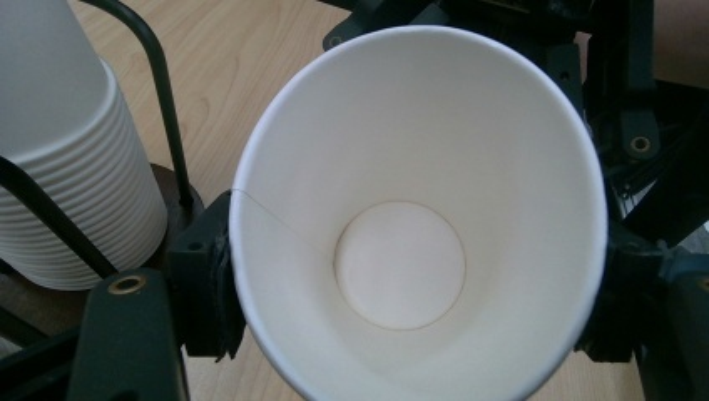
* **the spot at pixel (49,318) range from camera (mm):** 176
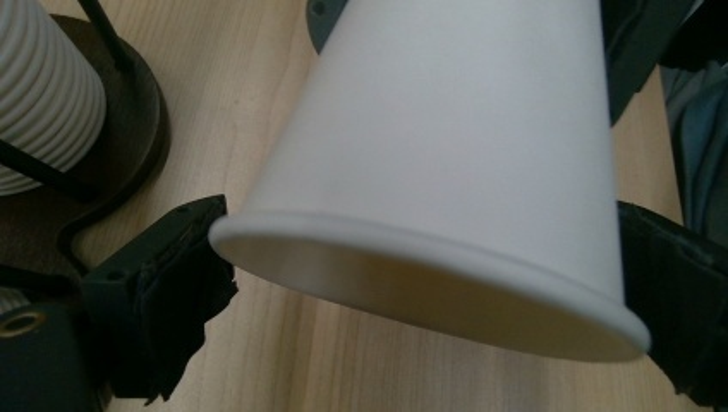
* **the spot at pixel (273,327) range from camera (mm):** 161
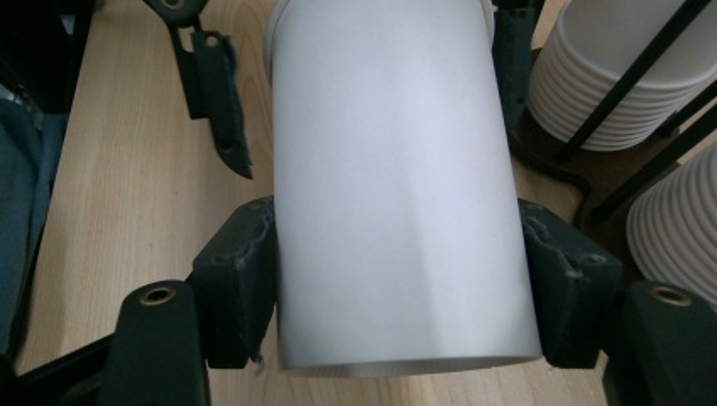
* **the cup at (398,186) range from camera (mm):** 69
